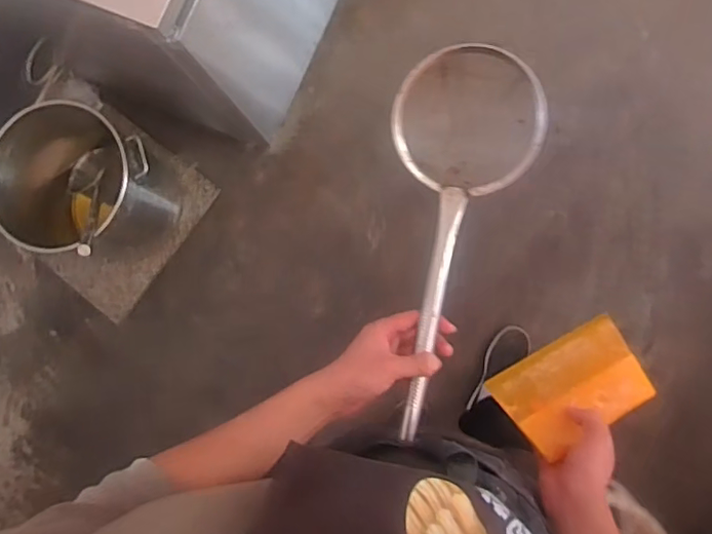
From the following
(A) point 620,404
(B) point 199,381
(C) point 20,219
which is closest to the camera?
(A) point 620,404

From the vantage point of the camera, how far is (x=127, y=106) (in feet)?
5.899

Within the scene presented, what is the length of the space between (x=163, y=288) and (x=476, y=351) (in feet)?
3.122

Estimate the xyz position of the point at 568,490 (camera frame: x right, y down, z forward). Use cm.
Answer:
(22.4, 23.5, 61.0)

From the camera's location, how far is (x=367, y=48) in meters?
1.705

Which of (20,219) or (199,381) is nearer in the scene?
(20,219)

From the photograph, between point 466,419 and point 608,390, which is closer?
point 608,390

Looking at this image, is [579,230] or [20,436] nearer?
[579,230]

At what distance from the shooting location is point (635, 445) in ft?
5.211

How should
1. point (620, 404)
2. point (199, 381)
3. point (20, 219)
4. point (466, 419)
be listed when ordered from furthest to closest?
1. point (199, 381)
2. point (20, 219)
3. point (466, 419)
4. point (620, 404)

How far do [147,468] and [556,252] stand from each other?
1298 mm

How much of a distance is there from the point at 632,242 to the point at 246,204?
1.129 m

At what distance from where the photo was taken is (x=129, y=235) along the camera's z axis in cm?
173.5

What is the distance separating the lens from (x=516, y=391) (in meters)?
0.698

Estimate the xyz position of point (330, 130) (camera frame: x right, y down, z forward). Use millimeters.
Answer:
(-76, -411, 1753)

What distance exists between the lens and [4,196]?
1512 mm

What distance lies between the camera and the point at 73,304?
1.780 metres

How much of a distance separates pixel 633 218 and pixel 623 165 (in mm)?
149

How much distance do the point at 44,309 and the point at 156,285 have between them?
37.2cm

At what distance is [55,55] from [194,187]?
655 mm

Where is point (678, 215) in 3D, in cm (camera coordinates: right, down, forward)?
(87.7, -14.1, 157.6)

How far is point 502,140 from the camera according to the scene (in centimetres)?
63.6

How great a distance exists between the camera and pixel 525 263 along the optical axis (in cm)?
158.8
